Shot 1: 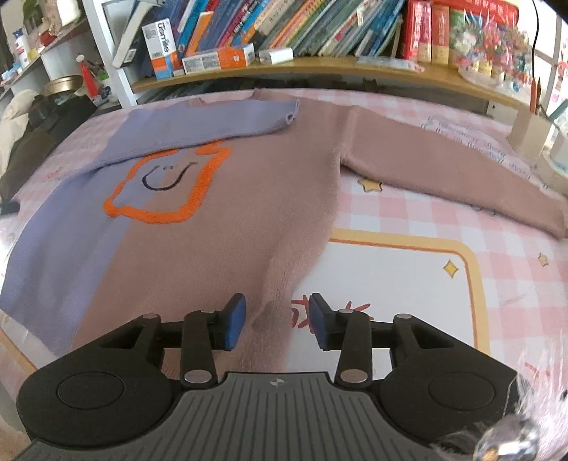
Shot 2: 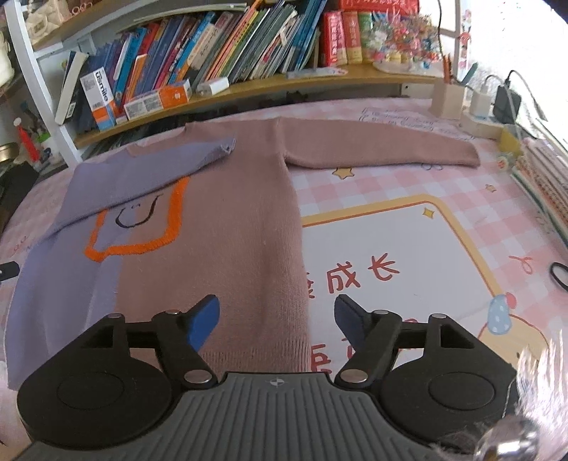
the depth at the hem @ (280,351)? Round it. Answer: It's roughly 17 centimeters from the lens.
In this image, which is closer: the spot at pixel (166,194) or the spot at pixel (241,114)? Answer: Should be the spot at pixel (166,194).
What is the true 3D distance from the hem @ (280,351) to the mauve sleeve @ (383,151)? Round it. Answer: I'd say 27 centimeters.
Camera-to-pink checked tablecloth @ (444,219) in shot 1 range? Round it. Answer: I'd say 20 centimeters.
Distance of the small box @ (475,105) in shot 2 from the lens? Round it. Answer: Roughly 32 centimeters.
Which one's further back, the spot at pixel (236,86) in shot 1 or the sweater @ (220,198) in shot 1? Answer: Farther: the spot at pixel (236,86) in shot 1
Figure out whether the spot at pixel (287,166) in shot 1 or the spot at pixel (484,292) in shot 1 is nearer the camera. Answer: The spot at pixel (484,292) in shot 1 sits closer.
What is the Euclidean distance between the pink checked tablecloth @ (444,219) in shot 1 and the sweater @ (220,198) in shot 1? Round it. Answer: My estimate is 21 centimeters.
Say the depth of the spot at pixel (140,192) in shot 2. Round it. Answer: Approximately 31 centimeters.
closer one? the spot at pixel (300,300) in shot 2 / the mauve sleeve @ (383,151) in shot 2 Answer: Looks like the spot at pixel (300,300) in shot 2.
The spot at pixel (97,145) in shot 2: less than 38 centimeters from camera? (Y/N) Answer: N
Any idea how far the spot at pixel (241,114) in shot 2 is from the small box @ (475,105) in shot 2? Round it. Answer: Somewhere around 43 centimeters.
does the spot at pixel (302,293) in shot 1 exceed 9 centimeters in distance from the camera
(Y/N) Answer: Y
